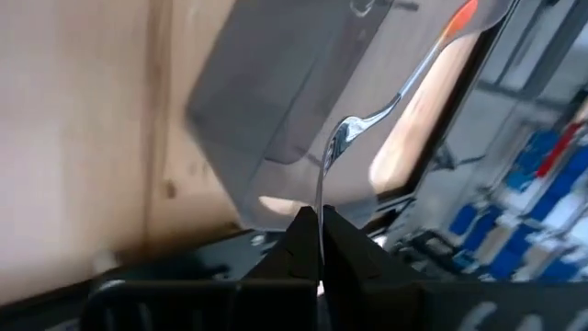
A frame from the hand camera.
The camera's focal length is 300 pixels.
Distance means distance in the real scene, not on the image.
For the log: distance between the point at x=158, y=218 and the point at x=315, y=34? 167 millimeters
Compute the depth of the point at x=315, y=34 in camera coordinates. 209 millimeters
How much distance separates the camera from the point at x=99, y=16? 129 millimeters
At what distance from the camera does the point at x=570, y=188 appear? 3368 millimeters
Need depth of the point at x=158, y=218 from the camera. 201 millimeters
